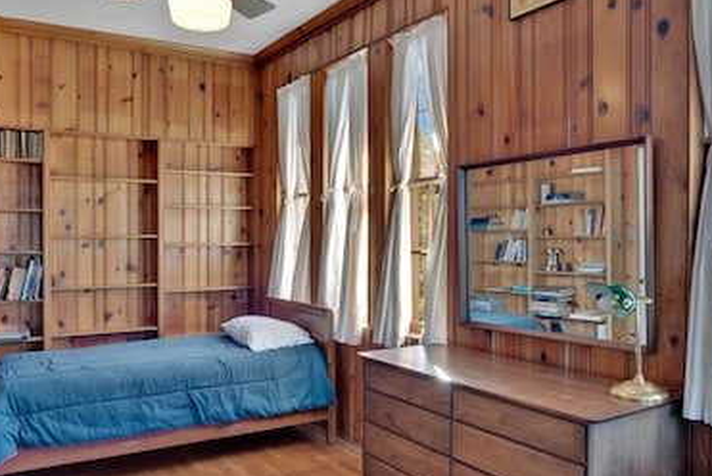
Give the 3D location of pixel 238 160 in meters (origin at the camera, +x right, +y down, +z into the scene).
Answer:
(-0.98, -0.65, 5.70)

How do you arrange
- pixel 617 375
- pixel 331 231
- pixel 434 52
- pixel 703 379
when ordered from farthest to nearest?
pixel 331 231
pixel 434 52
pixel 617 375
pixel 703 379

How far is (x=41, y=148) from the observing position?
480cm

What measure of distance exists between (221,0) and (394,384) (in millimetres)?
1744

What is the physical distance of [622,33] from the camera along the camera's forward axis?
254 centimetres

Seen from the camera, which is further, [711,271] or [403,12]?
[403,12]

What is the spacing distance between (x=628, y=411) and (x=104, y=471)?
306 cm

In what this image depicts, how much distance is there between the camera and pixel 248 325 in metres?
4.38

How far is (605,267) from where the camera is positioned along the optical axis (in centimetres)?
255

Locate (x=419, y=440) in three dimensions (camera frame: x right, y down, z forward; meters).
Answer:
(0.26, 0.83, 2.72)

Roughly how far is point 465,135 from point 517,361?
3.78ft

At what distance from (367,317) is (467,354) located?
43.9 inches

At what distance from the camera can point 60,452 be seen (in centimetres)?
357

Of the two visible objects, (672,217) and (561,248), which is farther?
(561,248)

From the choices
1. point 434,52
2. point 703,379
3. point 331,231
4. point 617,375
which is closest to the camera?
point 703,379

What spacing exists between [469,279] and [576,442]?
1.29 meters

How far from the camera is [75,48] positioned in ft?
16.3

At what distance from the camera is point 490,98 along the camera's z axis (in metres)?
3.18

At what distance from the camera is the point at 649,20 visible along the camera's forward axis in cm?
244

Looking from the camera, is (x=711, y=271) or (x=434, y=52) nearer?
(x=711, y=271)

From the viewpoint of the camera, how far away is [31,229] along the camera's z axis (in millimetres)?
4895

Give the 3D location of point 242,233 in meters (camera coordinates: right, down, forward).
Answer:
(-0.95, -0.04, 5.66)

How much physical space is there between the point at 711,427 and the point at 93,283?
4.27 m
